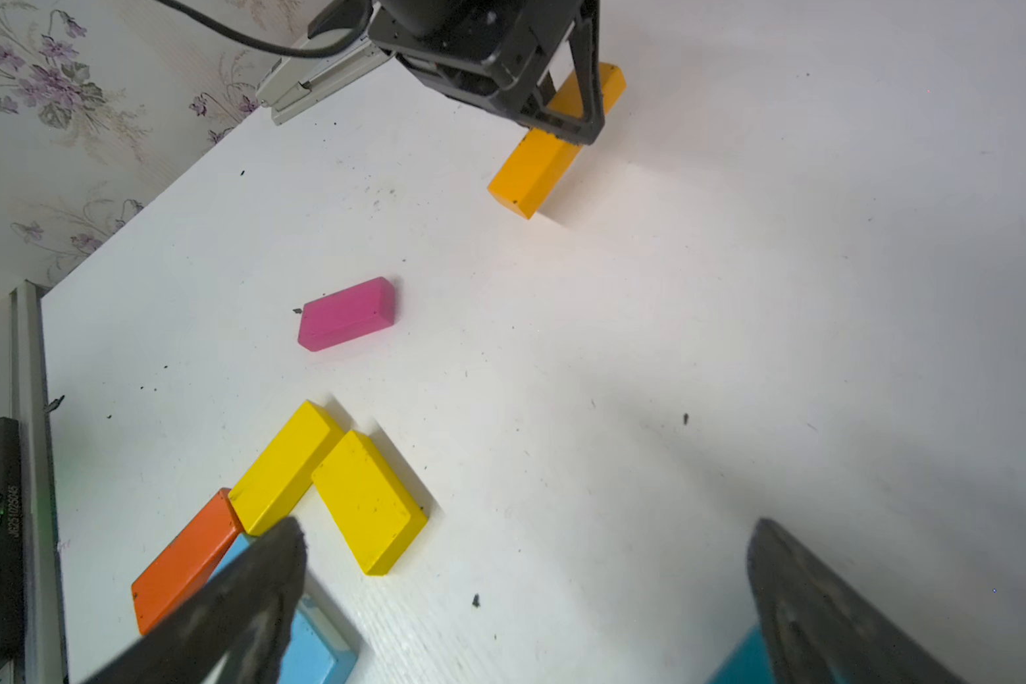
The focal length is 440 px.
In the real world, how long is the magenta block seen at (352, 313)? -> 6.6 centimeters
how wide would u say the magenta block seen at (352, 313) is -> 3.1 centimeters
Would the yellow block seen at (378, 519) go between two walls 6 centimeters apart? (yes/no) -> yes
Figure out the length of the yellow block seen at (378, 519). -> 6.1 centimeters
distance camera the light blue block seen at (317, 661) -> 18.2 centimeters
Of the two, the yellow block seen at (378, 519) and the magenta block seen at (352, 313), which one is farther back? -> the magenta block
